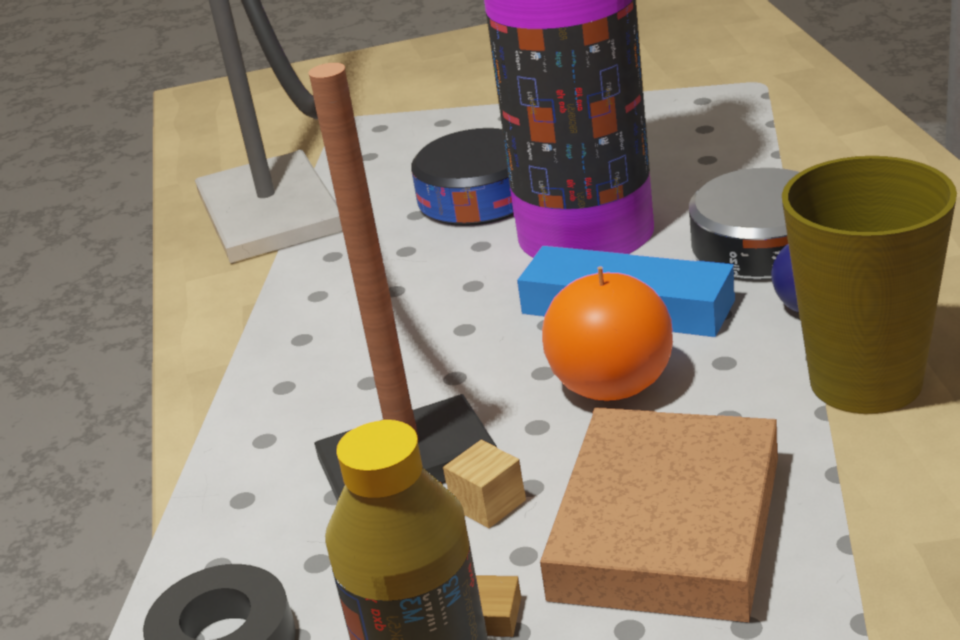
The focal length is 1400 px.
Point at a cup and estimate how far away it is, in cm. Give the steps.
Location: (868, 275)
Opposite edges: (869, 156), (869, 413)
Apparent span = 413 − 156 = 257 px
Real span ≈ 12.8 cm
Depth = focal length × real span ÷ apparent span = 1400 × 12.8 ÷ 257 = 69.7 cm
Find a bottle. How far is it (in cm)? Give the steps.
Location: (400, 543)
Opposite edges: (327, 549), (465, 524)
Apparent span = √((465 − 327)² + (549 − 524)²) = 140 px
Real span ≈ 5.3 cm
Depth = focal length × real span ÷ apparent span = 1400 × 5.3 ÷ 140 = 53.0 cm
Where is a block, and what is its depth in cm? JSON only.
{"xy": [675, 281], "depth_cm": 79.1}
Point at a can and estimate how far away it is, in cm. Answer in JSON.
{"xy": [463, 178], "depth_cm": 91.2}
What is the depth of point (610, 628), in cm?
60.4
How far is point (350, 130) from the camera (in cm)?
61.6
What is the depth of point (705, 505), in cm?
62.5
